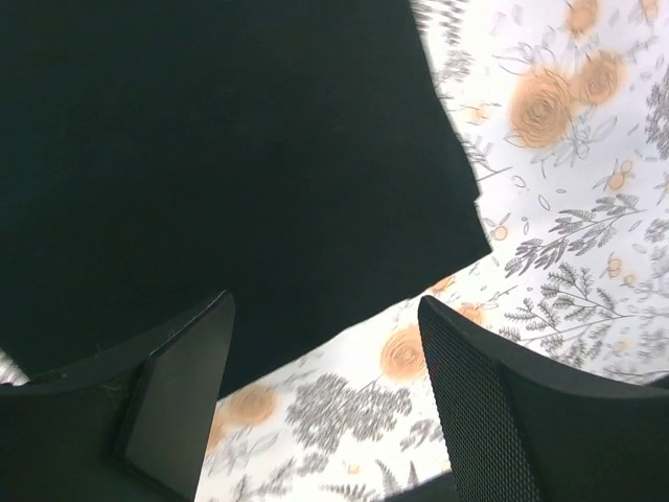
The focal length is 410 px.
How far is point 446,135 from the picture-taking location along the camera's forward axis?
232 mm

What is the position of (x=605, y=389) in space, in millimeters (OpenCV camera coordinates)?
(44, 21, 64)

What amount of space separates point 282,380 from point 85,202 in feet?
0.484

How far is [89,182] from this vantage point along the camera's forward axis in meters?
0.189

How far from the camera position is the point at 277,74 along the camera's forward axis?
19.3 centimetres

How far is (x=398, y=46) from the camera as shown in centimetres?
21.3

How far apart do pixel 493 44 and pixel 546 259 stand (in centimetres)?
14.0

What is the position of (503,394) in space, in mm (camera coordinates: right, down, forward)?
(34, 27, 78)

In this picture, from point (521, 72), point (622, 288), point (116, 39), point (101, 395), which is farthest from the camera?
point (622, 288)

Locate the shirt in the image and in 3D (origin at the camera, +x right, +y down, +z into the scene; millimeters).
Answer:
(210, 157), at (-55, -46, 195)

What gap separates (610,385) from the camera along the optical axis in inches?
2.64

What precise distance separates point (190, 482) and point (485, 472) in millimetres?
74

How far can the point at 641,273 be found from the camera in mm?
294

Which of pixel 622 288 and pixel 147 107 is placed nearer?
pixel 147 107

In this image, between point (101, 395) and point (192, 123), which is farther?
point (192, 123)

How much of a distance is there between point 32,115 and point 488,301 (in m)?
0.271

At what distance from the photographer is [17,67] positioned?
0.174 meters

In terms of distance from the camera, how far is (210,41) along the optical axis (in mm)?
184
